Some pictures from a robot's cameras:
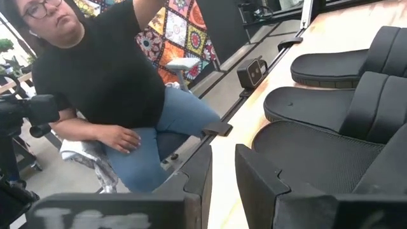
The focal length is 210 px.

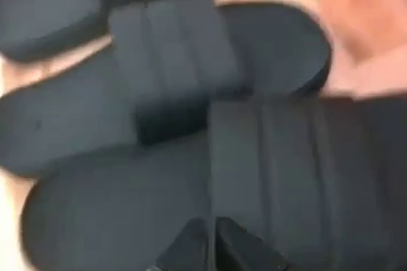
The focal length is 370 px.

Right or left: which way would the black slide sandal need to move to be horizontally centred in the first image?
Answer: Left
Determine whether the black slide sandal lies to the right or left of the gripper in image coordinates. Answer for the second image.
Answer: Left
